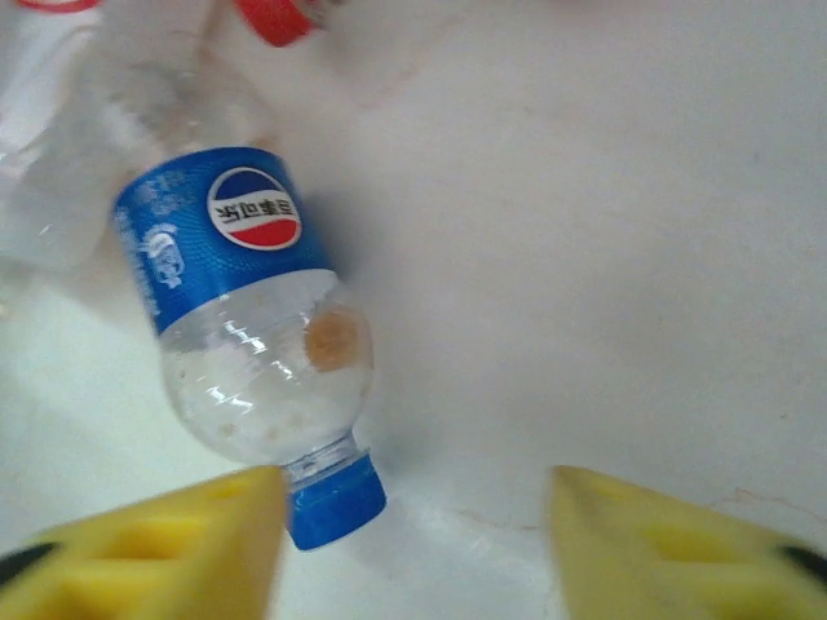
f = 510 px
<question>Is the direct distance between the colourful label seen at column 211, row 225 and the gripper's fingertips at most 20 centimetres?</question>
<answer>Yes.</answer>
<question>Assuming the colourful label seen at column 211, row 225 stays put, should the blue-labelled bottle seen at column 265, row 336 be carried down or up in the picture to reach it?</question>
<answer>Up.</answer>
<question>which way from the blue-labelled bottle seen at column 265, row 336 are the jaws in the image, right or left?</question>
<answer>Right.</answer>
